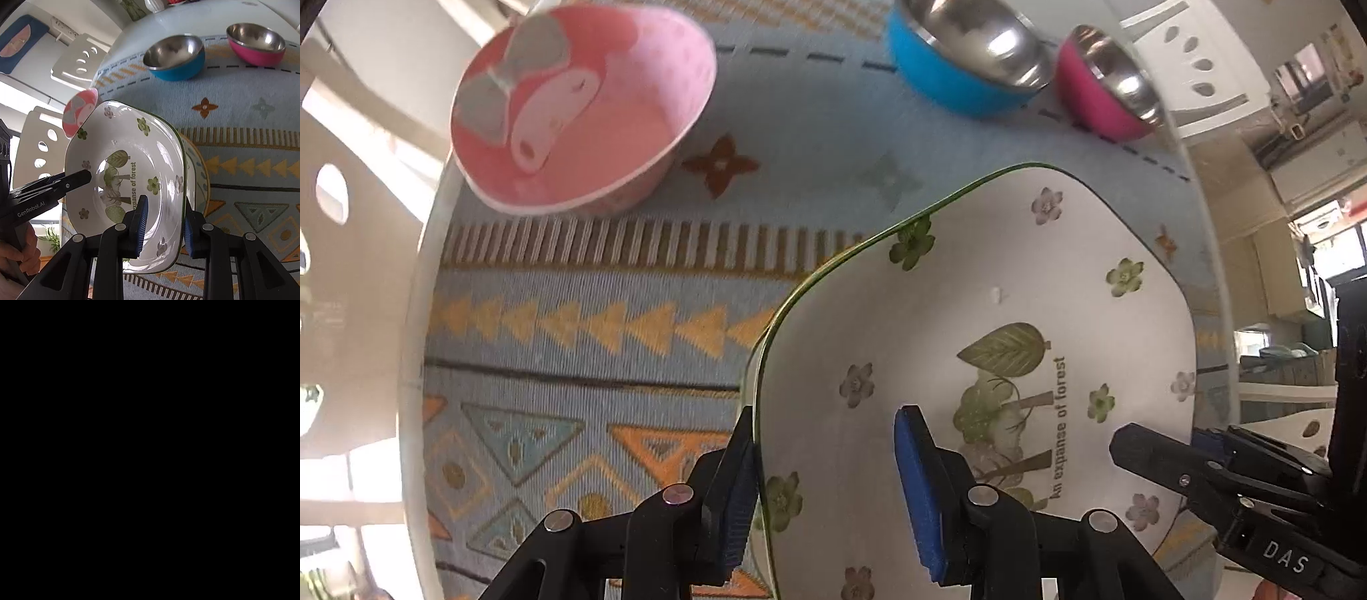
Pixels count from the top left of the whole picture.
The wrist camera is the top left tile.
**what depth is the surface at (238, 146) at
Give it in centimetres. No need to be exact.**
approximately 17 cm

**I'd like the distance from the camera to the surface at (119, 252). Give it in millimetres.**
approximately 60 mm

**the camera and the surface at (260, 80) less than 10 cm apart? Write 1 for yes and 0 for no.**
0

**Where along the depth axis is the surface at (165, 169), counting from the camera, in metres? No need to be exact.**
approximately 0.12 m

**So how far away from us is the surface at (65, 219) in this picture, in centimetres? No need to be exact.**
approximately 33 cm

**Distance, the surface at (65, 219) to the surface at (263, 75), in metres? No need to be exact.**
approximately 0.58 m

